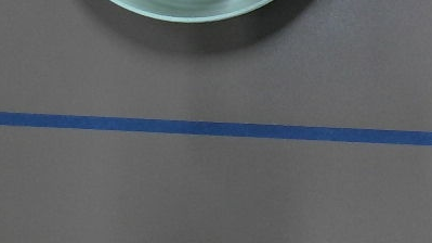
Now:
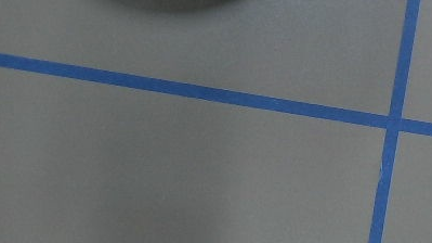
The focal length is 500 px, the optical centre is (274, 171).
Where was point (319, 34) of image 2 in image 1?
[368, 56]
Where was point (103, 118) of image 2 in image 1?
[155, 168]
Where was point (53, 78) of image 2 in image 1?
[103, 133]
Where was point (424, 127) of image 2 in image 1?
out of view
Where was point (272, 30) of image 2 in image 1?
[318, 59]
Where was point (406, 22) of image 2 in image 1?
out of view
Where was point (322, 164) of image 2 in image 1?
[386, 191]
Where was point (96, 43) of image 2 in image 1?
[142, 94]
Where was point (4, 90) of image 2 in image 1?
[57, 151]
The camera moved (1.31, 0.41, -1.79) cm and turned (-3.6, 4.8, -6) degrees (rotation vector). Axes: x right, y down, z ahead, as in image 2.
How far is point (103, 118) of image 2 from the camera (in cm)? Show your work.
In image 1: (155, 168)
Lens distortion: small
Without the rotation = (155, 168) rotated by (3.6, -4.8, 6) degrees = (112, 121)
Parallax in x = 112 − 103 = 9 px, too small to triangulate
Depth ≈ 38.5 cm
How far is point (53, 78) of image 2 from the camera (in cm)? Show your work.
In image 1: (103, 133)
Lens distortion: small
Without the rotation = (103, 133) rotated by (3.6, -4.8, 6) degrees = (60, 79)
Parallax in x = 60 − 53 = 7 px, too small to triangulate
Depth ≈ 38.3 cm
